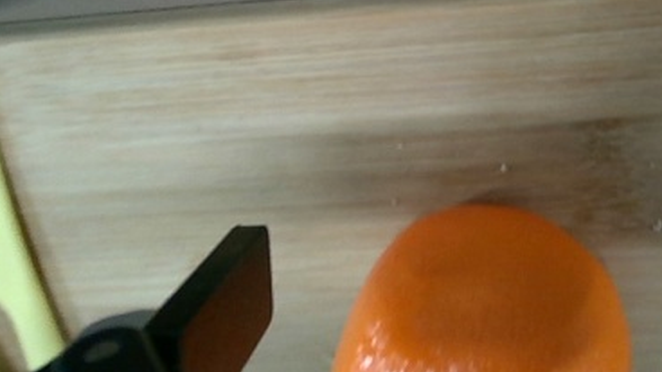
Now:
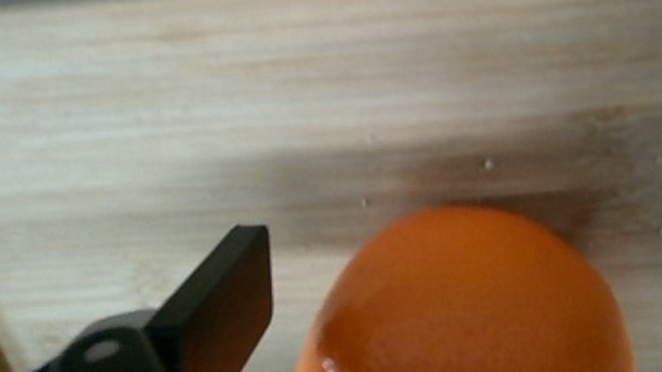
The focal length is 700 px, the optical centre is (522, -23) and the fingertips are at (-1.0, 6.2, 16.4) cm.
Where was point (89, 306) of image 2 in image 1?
[147, 292]
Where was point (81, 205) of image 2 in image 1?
[146, 203]
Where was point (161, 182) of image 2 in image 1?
[217, 182]
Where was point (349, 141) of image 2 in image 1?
[383, 147]
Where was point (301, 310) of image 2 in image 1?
[337, 297]
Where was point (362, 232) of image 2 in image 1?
[391, 228]
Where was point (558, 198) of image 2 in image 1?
[564, 198]
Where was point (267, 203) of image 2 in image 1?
[308, 201]
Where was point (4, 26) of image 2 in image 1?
[84, 46]
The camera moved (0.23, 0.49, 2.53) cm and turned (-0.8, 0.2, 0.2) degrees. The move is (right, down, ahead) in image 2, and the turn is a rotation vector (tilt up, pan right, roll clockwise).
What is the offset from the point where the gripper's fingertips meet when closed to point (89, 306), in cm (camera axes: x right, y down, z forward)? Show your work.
In image 1: (147, 292)
Lens distortion: small
Without the rotation = (147, 292) rotated by (0.8, -0.2, -0.2) degrees = (147, 282)
Shift in x = 147 - 89 = 58 px
Pixels from centre = 147 - 522 = -375 px
Depth = (focal length * move right - pixels from centre * move ahead) / shift = (700 * 0.23 - (-375) * 2.53) / 58 = (161 - (-948.75)) / 58 = 1109.75 / 58 = 19.1 cm
Right of the camera: about -12.0 cm
Down from the camera: about 9.1 cm
From the fingertips = (right, down, depth) - fingertips = (-12.0, 9.1, 19.1) - (-1.0, 6.2, 16.4) = (-11.0, 2.9, 2.7) cm
Would closing now pinch that exact spot? no
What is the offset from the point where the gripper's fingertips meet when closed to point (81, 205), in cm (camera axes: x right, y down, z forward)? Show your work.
In image 1: (146, 203)
Lens distortion: small
Without the rotation = (146, 203) rotated by (0.8, -0.2, -0.2) degrees = (145, 194)
Shift in x = 145 - 81 = 64 px
Pixels from centre = 145 - 522 = -377 px
Depth = (focal length * move right - pixels from centre * move ahead) / shift = (700 * 0.23 - (-377) * 2.53) / 64 = (161 - (-953.81)) / 64 = 1114.81 / 64 = 17.4 cm
Right of the camera: about -11.1 cm
Down from the camera: about 5.8 cm
From the fingertips = (right, down, depth) - fingertips = (-11.1, 5.8, 17.4) - (-1.0, 6.2, 16.4) = (-10.1, -0.4, 1.0) cm
Would closing now pinch that exact spot? no
